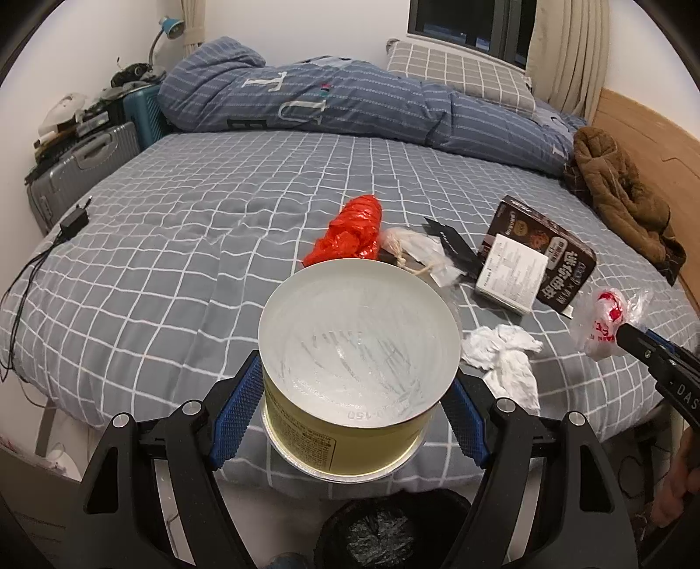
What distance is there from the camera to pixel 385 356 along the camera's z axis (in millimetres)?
74

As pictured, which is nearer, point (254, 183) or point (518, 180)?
point (254, 183)

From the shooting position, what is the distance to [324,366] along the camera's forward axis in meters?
0.07

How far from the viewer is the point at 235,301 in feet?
0.82

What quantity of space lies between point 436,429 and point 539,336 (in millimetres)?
169

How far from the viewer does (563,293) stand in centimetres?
26.3

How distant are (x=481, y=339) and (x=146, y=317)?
335mm

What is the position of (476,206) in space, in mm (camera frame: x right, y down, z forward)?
(250, -157, 464)

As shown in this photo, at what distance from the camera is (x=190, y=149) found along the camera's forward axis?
63.7 cm

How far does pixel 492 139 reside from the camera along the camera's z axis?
2.280 ft

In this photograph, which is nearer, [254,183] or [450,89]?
[254,183]

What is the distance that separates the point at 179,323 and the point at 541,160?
1152mm

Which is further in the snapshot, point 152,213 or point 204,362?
point 152,213

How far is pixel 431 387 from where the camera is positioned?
0.222 ft

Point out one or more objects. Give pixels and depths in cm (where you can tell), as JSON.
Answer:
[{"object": "yellow paper cup", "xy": [355, 350], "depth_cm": 7.5}, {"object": "red plastic bag", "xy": [355, 232], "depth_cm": 27.9}, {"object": "charger cable", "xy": [73, 223]}, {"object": "white box", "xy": [512, 272], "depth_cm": 25.5}, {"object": "rolled blue duvet", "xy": [350, 101], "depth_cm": 66.6}, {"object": "brown coat", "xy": [621, 197]}]

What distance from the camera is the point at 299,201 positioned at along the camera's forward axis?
40.1 centimetres

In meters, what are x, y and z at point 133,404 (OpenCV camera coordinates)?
(-0.199, 0.109, 0.173)

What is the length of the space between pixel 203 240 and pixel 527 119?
3.575ft
